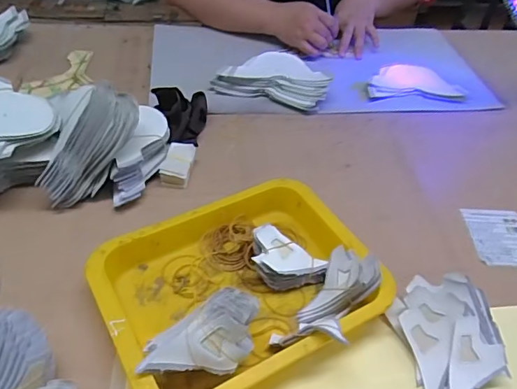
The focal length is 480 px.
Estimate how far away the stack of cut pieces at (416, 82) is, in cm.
80.5
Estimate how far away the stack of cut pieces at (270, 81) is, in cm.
77.4
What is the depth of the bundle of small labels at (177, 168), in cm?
61.1
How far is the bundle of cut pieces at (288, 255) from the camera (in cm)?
49.4
